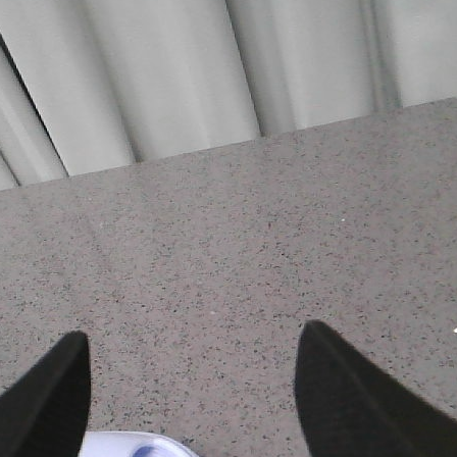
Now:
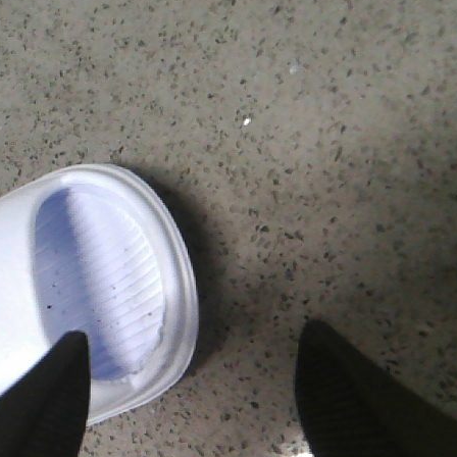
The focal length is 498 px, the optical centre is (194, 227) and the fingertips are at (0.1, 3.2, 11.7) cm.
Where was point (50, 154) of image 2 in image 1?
[140, 418]
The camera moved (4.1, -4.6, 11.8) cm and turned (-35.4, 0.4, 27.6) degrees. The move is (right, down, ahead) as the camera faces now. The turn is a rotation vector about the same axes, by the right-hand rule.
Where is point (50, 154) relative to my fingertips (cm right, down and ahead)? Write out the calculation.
Match in image 1: (140, 418)
Lens distortion: small
With the camera's turn undone = (140, 418) rotated by (35.4, -0.4, -27.6) degrees = (157, 115)
Parallax in x = 157 - 50 = 107 px
Pixels from centre = 157 - 194 = -37 px
Depth = (focal length * move right - pixels from centre * move ahead) / parallax = (498 * 4.1 - (-37) * 11.8) / 107 = (2041.8 - (-436.6)) / 107 = 2478.4 / 107 = 23.2 cm
Right of the camera = (x - centre x) * depth / focal length = (50 - 194) * 23.2 / 498 = -6.7 cm
Down from the camera = (y - centre y) * depth / focal length = (154 - 227) * 23.2 / 498 = -3.4 cm
From the fingertips = (right, down, depth) - fingertips = (-6.7, -3.4, 23.2) - (0.1, 3.2, 11.7) = (-6.8, -6.6, 11.5) cm
Between the fingers? no
